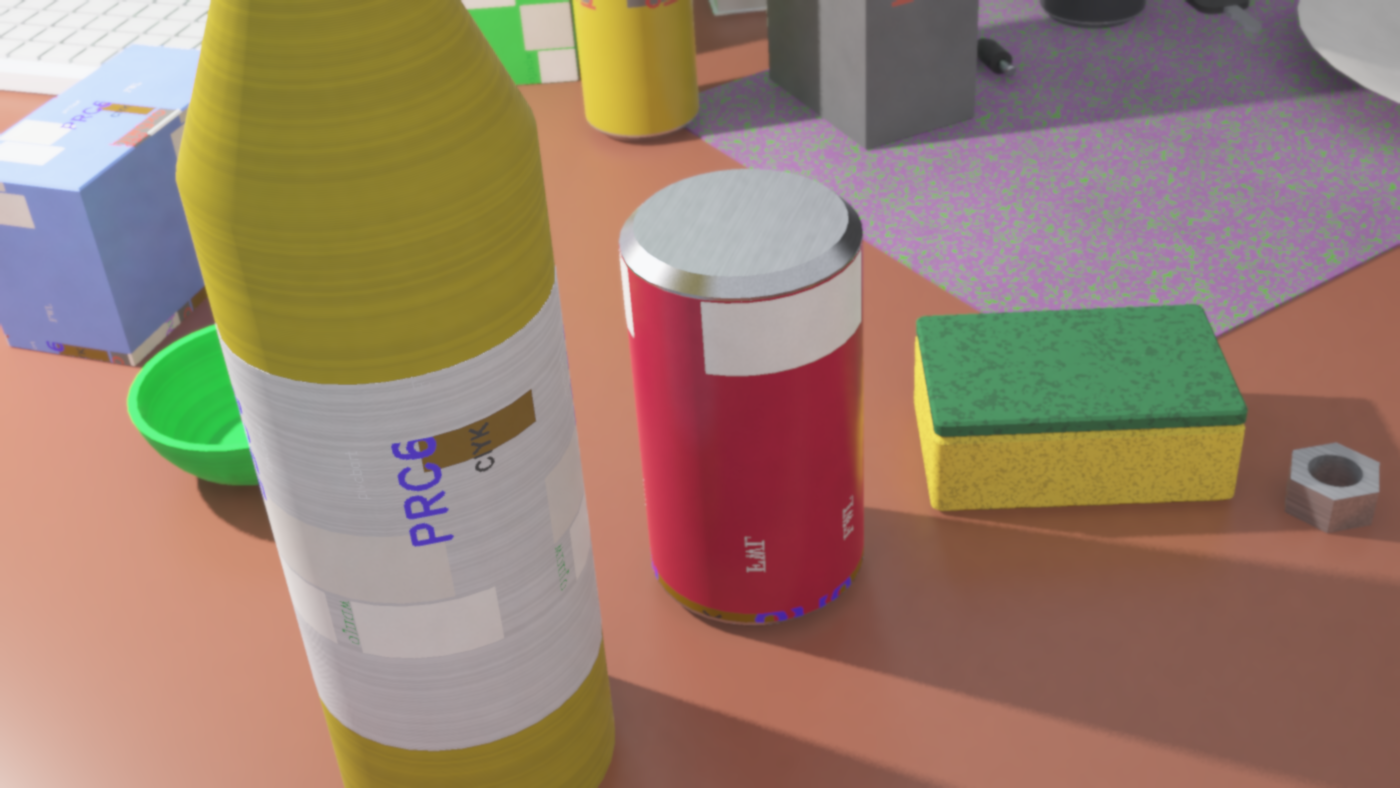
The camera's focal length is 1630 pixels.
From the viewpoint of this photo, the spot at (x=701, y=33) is 33 in away.
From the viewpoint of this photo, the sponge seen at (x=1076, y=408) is 20 in away.
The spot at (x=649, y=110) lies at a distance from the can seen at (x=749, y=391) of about 13 in.
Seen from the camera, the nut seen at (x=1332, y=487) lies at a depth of 20 in.
